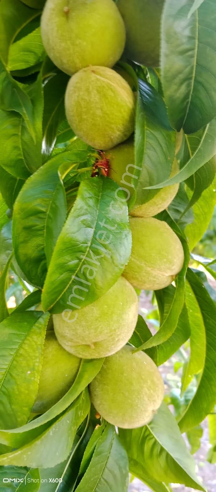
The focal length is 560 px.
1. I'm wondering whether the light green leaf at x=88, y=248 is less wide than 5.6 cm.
yes
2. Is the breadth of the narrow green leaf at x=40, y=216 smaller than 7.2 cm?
yes
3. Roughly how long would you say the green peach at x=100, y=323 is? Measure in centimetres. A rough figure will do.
Probably 5 cm.
